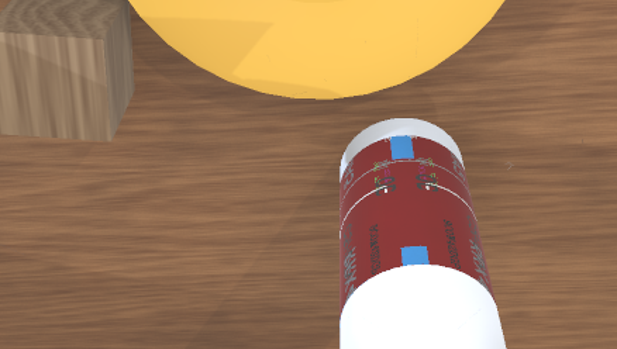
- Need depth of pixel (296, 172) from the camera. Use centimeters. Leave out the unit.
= 37.0
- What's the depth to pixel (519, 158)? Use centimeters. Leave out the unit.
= 36.3
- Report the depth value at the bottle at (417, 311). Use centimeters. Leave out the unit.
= 25.5
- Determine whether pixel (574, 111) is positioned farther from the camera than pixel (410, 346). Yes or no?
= yes
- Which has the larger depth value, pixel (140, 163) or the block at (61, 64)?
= pixel (140, 163)
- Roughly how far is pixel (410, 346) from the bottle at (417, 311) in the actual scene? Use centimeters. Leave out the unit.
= 1.2
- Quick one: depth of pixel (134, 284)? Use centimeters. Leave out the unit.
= 41.0
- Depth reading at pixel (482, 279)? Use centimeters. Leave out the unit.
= 27.8
